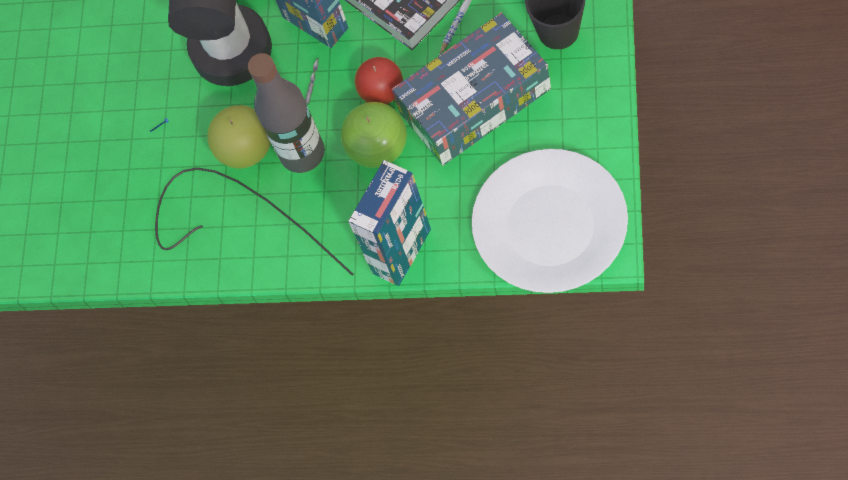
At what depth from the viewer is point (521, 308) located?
9.367 feet

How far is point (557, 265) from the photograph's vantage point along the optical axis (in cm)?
189.7

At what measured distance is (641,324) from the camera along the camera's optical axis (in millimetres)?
2814

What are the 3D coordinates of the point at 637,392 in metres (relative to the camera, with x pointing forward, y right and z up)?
(2.767, 0.376, -0.268)

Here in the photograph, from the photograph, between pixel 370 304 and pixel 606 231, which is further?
pixel 370 304

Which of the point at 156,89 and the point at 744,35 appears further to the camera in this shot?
the point at 744,35

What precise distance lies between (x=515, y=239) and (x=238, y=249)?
34.7cm

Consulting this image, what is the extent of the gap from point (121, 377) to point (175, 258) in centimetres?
99.4

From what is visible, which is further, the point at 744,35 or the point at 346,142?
the point at 744,35

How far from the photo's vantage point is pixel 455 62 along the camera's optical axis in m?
1.947

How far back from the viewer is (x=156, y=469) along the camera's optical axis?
283.1 centimetres

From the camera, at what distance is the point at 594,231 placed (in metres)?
1.907

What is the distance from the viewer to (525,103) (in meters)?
1.977

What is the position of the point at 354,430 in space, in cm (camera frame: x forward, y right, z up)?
(281.0, -12.4, -34.0)

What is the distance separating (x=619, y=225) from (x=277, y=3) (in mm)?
539

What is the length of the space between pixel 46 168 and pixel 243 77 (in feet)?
0.927

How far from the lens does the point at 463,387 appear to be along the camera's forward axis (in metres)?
2.813
